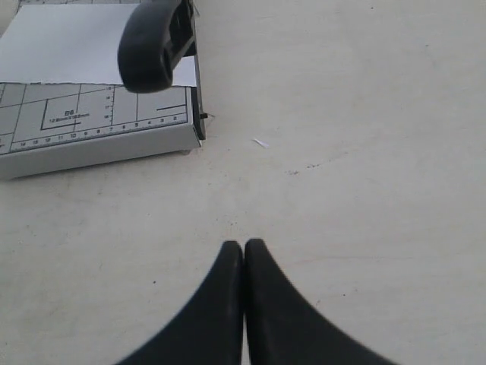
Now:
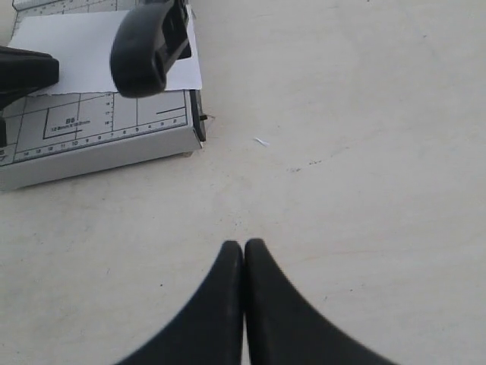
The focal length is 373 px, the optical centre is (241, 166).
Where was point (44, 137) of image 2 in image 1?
[42, 128]
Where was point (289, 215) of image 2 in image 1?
[286, 217]
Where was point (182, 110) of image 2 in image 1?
[183, 108]
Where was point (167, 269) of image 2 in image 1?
[161, 266]
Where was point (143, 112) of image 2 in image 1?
[144, 107]
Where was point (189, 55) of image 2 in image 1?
[194, 53]
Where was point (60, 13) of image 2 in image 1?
[63, 3]
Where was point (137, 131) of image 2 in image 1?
[137, 126]
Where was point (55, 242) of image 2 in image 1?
[49, 234]
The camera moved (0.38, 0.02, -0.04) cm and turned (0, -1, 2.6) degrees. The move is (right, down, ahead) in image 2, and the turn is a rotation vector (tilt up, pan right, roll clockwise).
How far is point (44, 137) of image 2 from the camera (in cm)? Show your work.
Same point in image 1: (42, 128)
Lens distortion: small
Without the rotation = (42, 128) rotated by (0, 1, -2.6) degrees = (49, 137)
Disparity in x = 49 - 44 = 5 px, too small to triangulate
Depth by eye ~ 30.5 cm
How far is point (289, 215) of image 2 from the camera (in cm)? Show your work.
Same point in image 1: (286, 217)
Lens distortion: small
Without the rotation = (286, 217) rotated by (0, 1, -2.6) degrees = (295, 215)
Disparity in x = 295 - 289 = 6 px, too small to triangulate
Depth by eye ~ 27.8 cm
